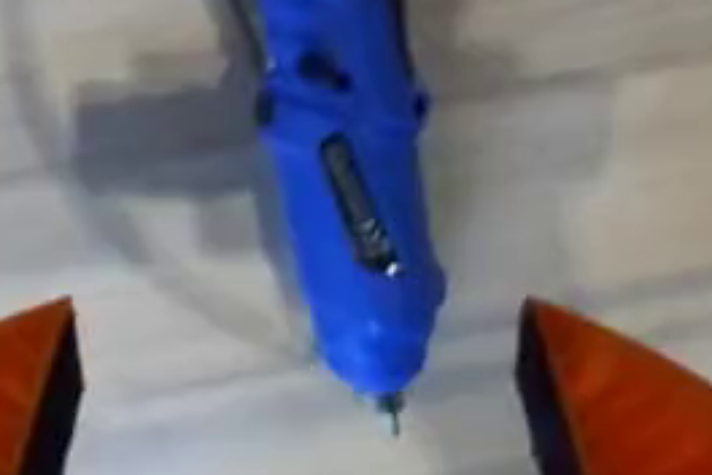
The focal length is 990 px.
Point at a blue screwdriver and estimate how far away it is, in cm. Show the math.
Position in the image: (341, 103)
Endpoints: (261, 129), (428, 97)
Size in pixels = √((428 − 261)² + (129 − 97)²) = 170 px
Actual size ≈ 5.3 cm
Depth = focal length × actual size / size in pixels = 990 × 5.3 / 170 = 30.9 cm
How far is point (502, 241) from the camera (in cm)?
36.3
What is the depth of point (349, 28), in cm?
29.2
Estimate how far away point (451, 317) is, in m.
0.37
